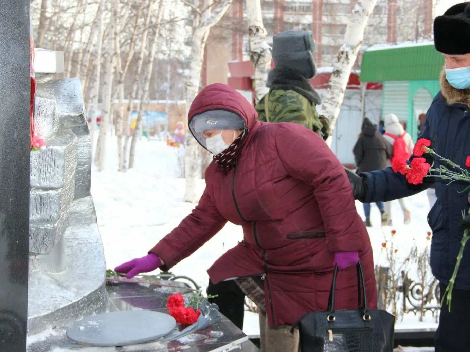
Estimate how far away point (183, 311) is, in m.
2.627
